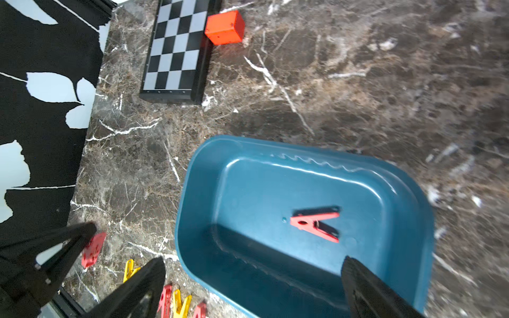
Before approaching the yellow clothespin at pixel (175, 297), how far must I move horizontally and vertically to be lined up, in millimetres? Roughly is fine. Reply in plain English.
Move 125mm left and 224mm down.

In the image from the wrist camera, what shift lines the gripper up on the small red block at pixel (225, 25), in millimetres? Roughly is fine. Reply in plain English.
Move 44mm left and 143mm up to align with the small red block at pixel (225, 25).

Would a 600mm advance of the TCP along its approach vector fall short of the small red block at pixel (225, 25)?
No.

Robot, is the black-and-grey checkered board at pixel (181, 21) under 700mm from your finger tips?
Yes.

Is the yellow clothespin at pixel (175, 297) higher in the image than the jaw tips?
No.

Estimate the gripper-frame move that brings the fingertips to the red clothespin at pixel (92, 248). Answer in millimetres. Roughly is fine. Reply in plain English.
In the end effector's own frame, reaching the red clothespin at pixel (92, 248) takes a move of 210mm left, 110mm down and 98mm forward.

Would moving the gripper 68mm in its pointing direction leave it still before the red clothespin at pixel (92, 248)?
Yes.

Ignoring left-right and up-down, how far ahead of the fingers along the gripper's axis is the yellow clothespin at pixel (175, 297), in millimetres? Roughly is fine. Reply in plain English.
106mm or so.

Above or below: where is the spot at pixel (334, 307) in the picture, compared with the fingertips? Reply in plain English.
In the picture, the spot at pixel (334, 307) is below the fingertips.

